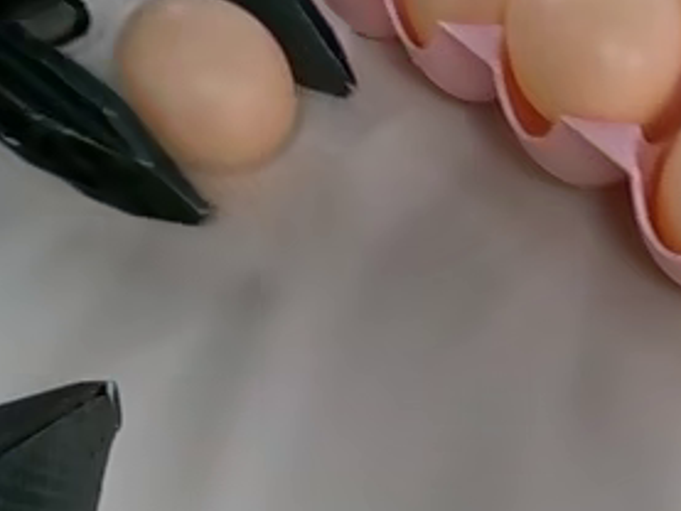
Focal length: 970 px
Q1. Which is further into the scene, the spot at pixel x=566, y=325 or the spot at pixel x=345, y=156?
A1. the spot at pixel x=345, y=156

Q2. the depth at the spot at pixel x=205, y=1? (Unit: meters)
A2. 0.235 metres

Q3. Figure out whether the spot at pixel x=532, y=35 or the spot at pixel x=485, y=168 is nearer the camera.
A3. the spot at pixel x=532, y=35

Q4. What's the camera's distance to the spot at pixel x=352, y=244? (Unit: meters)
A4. 0.234 metres

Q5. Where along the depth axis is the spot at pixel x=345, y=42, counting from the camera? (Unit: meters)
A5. 0.284 metres

